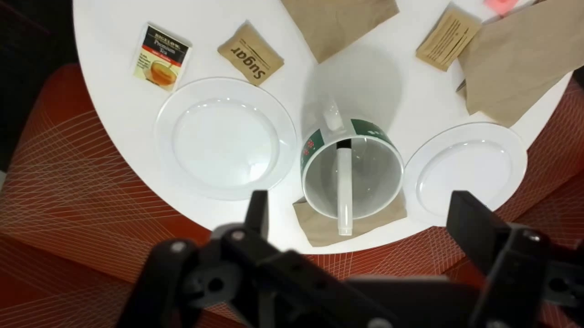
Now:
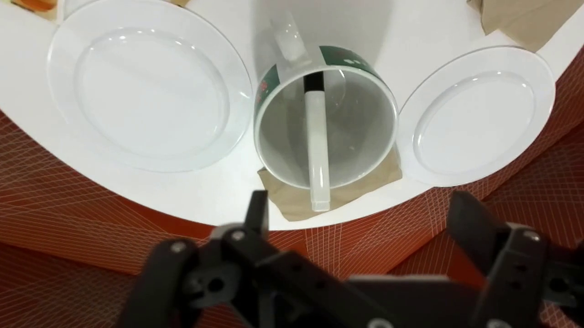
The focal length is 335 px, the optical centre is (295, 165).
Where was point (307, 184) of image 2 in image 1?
[335, 214]
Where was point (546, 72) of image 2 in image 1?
[518, 142]
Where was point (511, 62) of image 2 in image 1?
[491, 133]
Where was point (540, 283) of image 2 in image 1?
on the gripper
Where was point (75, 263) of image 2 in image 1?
[110, 276]
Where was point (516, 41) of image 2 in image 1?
[494, 119]
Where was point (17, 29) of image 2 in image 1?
[144, 95]
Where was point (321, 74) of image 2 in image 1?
[351, 138]
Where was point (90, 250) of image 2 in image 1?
[125, 265]
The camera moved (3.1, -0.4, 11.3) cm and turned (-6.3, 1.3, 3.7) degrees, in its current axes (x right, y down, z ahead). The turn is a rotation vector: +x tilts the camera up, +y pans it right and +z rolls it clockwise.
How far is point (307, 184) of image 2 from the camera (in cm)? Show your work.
Match in image 1: (335, 214)
Lens distortion: small
Corrected for the turn = (335, 214) rotated by (6.3, -1.3, -3.7) degrees = (329, 174)
Disparity in x = 329 - 307 = 22 px
Pixels from centre = 329 - 295 = 34 px
Depth = (focal length × move right - pixels from centre × move ahead) / disparity = (335 × 3.1 - 34 × 11.3) / 22 = (1038.5 - 384.2) / 22 = 654.3 / 22 = 29.7 cm
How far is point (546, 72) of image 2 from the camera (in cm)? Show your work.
Match in image 1: (518, 142)
Lens distortion: small
Corrected for the turn = (518, 142) rotated by (6.3, -1.3, -3.7) degrees = (508, 91)
Disparity in x = 508 - 546 = -38 px
Pixels from centre = 508 - 295 = 213 px
Depth = (focal length × move right - pixels from centre × move ahead) / disparity = (335 × 3.1 - 213 × 11.3) / (-38) = (1038.5 - 2406.9) / (-38) = -1368.4 / (-38) = 36.0 cm
